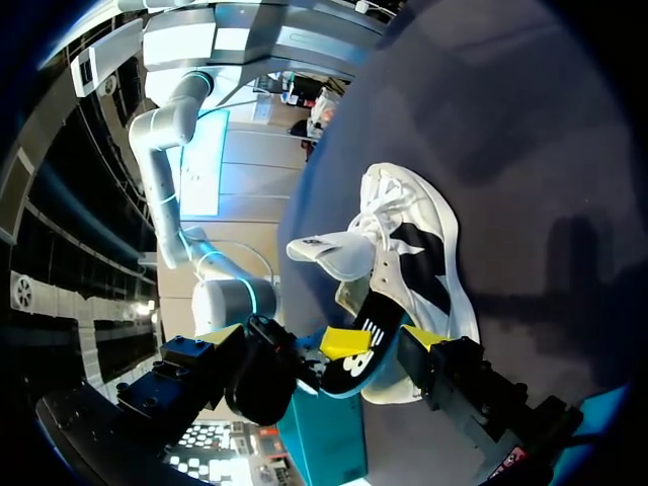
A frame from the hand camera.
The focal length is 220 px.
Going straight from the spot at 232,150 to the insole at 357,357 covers 2885 mm.
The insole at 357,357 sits 156 mm from the camera.
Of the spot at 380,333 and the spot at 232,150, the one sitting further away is the spot at 232,150.
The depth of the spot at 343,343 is 164 mm.
